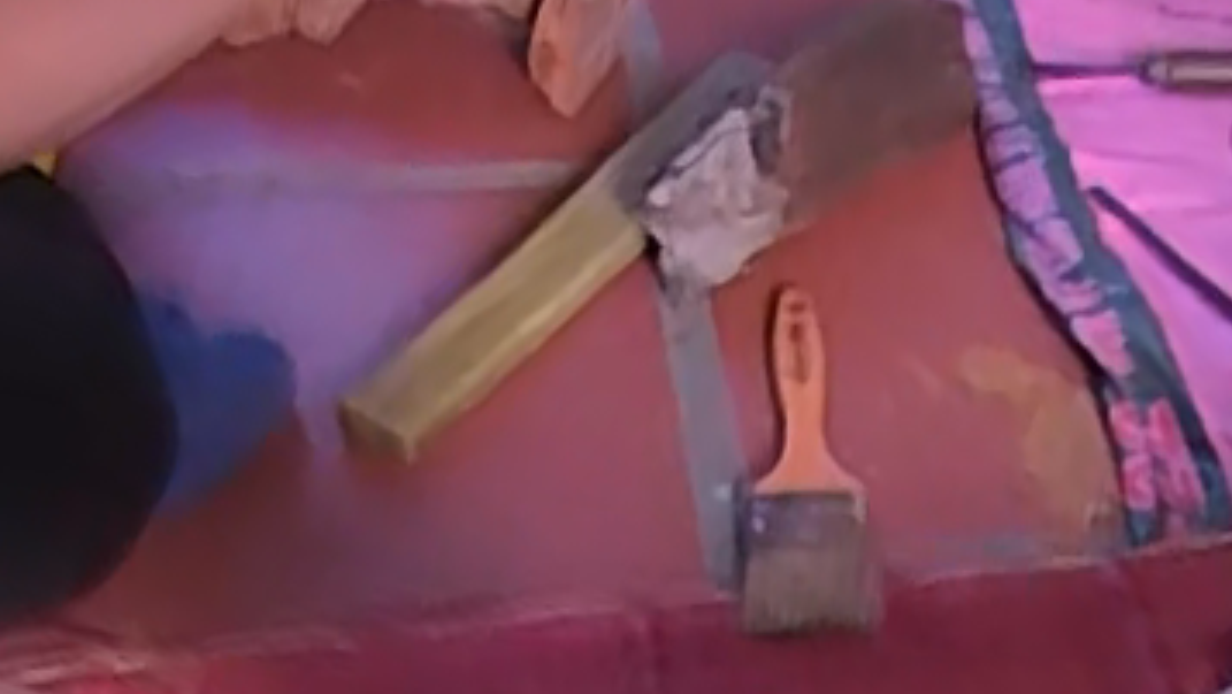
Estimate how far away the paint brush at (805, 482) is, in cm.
73.3
